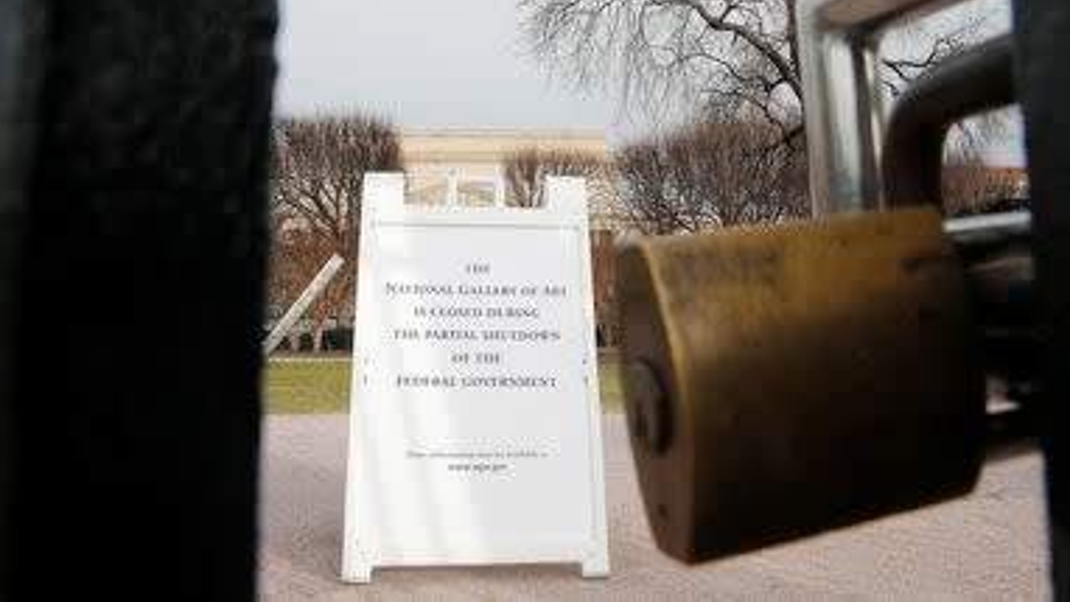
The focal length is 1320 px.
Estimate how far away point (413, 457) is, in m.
3.65
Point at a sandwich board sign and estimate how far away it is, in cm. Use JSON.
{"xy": [474, 385], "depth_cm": 371.8}
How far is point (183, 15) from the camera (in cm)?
180.2
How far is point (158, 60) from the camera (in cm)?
180.0
